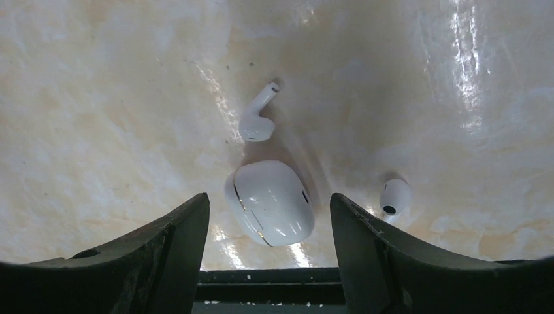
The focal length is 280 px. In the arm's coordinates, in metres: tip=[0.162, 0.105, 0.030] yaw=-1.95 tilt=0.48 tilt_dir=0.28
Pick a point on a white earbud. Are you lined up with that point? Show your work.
White earbud: pixel (257, 127)
Going straight down, the gripper lands at: (269, 197)
Offset right in the image: about -0.012 m
Offset up in the image: about 0.033 m
Image right, in the arm's axes = (cos(yaw), sin(yaw)) = (cos(-1.95), sin(-1.95)) = (-0.370, -0.929)
Image up, in the arm's axes = (-sin(yaw), cos(yaw)) = (0.929, -0.370)
Move = offset right * image right + offset up * image up = -0.012 * (-0.370, -0.929) + 0.033 * (0.929, -0.370) = (0.035, -0.001) m
Target = tip + move = (0.162, 0.105) + (0.035, -0.001) = (0.197, 0.104) m
Distance to move = sqrt(0.035^2 + (-0.001)^2) = 0.035 m
Lined up (within 0.02 m)? 0.035 >= 0.02, so no
